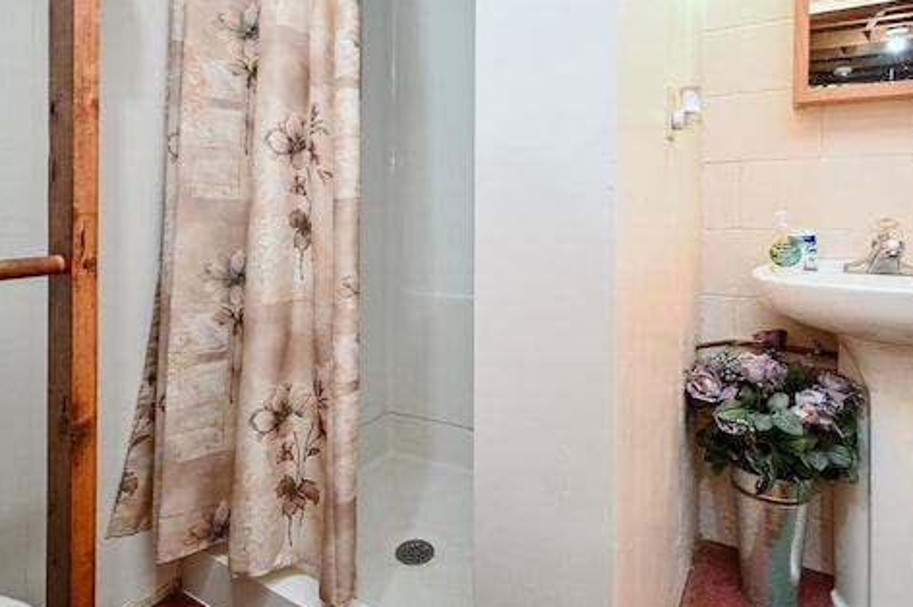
viewer distance to the purple flower arrangement (m) = 1.3
the purple flower arrangement longest visible dimension (m) = 0.4
the metal planter vase depth (from camera) (m) = 1.3
